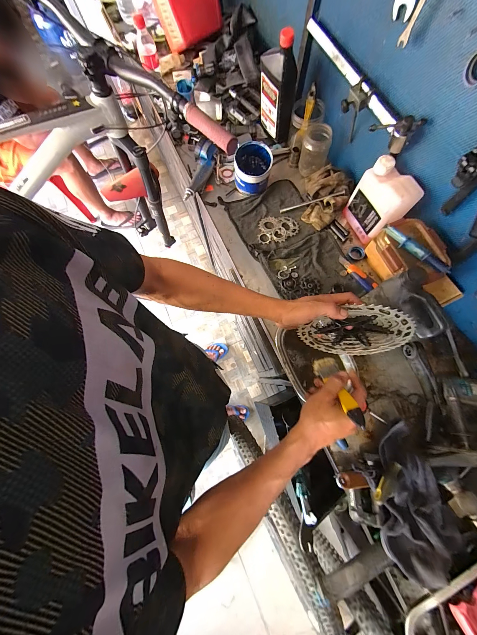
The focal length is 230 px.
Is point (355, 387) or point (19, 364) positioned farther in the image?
point (355, 387)

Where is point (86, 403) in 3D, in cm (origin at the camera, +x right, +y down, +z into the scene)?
(-12.1, 6.7, 19.2)

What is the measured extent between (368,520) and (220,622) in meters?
1.249

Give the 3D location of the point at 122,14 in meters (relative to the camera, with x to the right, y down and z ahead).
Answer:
(-0.428, -1.127, 0.831)

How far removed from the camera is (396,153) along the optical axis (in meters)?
0.472

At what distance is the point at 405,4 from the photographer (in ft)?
1.209

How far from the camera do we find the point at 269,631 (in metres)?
1.090

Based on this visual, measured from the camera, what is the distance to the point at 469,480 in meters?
0.480

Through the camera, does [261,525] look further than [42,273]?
Yes

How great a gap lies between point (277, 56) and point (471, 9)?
0.364 m

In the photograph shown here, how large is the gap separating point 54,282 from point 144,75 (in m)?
0.561

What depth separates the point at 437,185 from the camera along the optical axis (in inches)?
18.23

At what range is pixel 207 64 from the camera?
28.43 inches

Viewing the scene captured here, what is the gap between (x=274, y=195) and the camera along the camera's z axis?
68.2 centimetres

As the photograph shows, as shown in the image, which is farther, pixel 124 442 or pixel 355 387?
pixel 355 387

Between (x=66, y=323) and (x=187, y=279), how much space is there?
0.227 meters

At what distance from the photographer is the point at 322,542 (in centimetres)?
79.1

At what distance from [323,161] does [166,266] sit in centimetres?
57.0

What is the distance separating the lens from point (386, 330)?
42.6cm

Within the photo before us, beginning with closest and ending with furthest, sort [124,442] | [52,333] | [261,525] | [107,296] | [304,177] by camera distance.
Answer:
1. [52,333]
2. [124,442]
3. [107,296]
4. [304,177]
5. [261,525]

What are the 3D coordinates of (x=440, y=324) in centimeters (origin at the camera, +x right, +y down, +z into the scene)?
(34.6, 1.0, 39.8)

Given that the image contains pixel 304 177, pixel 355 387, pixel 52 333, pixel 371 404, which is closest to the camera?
pixel 52 333

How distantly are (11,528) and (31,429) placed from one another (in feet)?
0.157
